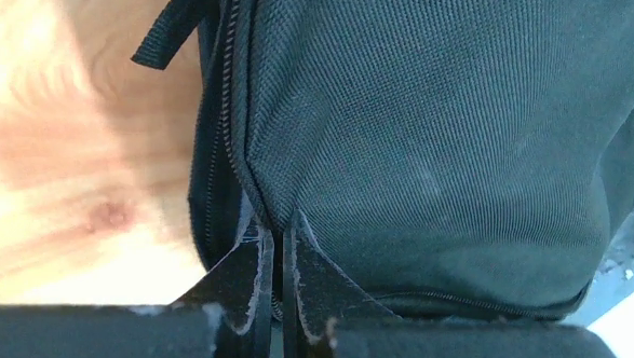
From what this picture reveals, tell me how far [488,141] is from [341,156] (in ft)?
0.18

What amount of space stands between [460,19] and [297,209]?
0.243 feet

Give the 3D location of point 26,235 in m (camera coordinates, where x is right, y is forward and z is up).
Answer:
(-0.094, 0.143, -0.018)

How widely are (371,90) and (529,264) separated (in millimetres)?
116

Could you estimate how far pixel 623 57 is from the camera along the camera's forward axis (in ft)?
0.61

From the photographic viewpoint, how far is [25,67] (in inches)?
5.01

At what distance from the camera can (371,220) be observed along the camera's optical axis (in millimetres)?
155

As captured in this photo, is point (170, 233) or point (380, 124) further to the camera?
point (170, 233)

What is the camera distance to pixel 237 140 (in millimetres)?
123

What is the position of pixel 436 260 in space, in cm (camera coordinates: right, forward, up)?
(4.5, 18.1, -3.1)

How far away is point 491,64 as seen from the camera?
0.15 metres

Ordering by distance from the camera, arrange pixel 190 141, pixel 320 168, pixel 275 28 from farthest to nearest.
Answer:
pixel 190 141
pixel 320 168
pixel 275 28

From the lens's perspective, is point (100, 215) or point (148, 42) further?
point (100, 215)

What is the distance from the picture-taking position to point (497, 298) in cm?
20.8

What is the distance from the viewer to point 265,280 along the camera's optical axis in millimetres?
89

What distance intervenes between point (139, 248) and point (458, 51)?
0.13 metres

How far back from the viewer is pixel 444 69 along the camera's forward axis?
0.14 metres

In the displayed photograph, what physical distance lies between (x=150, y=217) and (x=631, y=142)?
23.0 centimetres

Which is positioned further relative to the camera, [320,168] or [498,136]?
[498,136]

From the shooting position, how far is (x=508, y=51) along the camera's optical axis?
0.497 feet

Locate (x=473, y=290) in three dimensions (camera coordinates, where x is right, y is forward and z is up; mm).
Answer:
(64, 199, -46)

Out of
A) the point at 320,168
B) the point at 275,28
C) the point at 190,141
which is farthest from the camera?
the point at 190,141

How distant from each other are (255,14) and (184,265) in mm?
106
